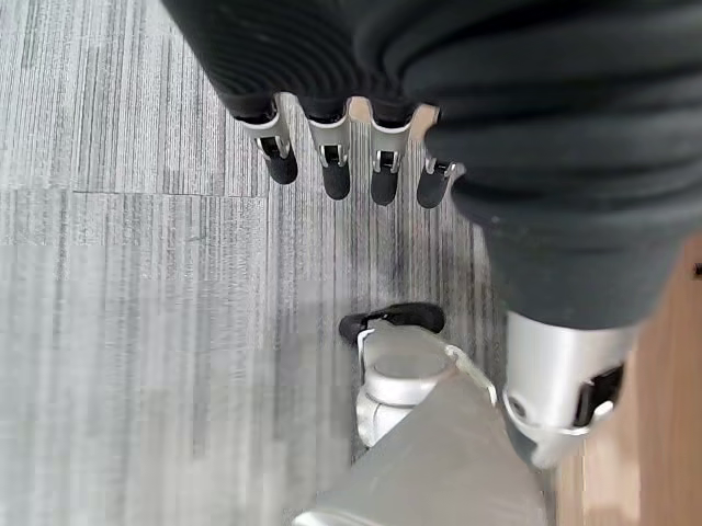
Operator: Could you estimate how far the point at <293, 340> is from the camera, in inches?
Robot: ~23.0 in
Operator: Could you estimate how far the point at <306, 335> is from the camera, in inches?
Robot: ~23.1 in
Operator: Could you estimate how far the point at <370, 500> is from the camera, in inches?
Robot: ~5.3 in
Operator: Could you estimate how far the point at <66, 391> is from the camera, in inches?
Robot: ~21.7 in
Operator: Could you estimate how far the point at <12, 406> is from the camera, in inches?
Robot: ~21.3 in
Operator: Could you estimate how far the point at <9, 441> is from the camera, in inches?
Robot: ~21.1 in
